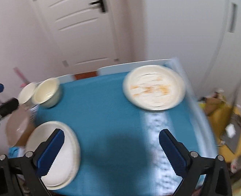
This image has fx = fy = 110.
The stained plate seen at (154, 87) closer than 60 centimeters to the lens? Reply YES or NO. YES
How far does the camera sit from the stacked plates seen at (67, 149)? Roughly 25.6 centimeters
Give the depth of the surface at (186, 49) relative to the camera. Roughly 48.5 centimeters
camera distance: the surface at (156, 23) less than the surface at (108, 26)? Reply YES or NO. YES
How big is the depth gap between the surface at (167, 138) and the surface at (33, 157)? Roughly 3.4 centimeters
